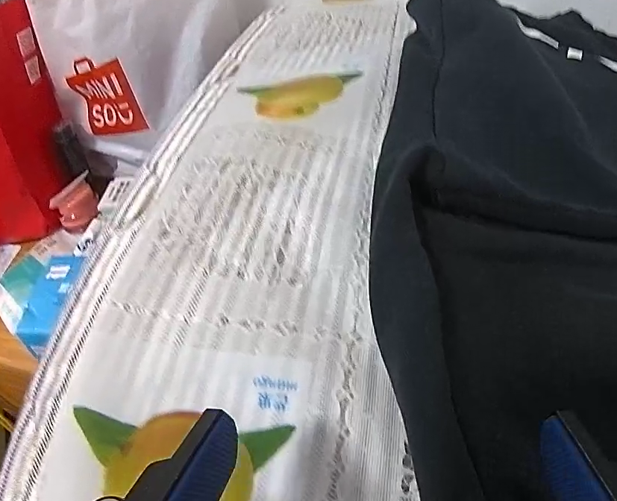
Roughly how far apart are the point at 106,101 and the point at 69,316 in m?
0.307

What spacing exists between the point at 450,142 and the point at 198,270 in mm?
132

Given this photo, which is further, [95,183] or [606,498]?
[95,183]

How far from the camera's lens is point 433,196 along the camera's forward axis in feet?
0.617

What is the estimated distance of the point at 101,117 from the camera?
0.435m

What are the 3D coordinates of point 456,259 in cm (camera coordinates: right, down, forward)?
(5.8, 0.3, 17.3)

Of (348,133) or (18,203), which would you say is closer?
(348,133)

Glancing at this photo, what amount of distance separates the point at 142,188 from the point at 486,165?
18.2 cm

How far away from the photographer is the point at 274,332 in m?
0.174

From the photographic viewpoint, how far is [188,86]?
43.7cm

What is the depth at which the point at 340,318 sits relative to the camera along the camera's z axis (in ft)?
0.570

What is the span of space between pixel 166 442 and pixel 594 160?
0.230 m

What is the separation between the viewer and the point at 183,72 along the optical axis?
430 mm

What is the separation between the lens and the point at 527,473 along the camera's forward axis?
0.384ft

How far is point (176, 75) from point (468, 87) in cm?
30.7

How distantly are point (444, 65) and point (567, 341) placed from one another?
19.0cm

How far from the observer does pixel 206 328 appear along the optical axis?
0.178 m

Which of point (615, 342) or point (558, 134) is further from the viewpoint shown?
point (558, 134)

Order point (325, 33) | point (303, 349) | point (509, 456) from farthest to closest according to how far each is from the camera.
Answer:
point (325, 33) → point (303, 349) → point (509, 456)

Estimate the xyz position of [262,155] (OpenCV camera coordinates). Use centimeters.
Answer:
(-2.7, -5.3, 25.4)

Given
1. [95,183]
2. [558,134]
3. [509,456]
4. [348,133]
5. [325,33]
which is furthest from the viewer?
[95,183]

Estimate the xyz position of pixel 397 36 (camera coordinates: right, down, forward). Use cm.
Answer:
(7.1, -19.0, 36.8)

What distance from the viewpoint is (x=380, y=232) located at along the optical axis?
0.175 meters
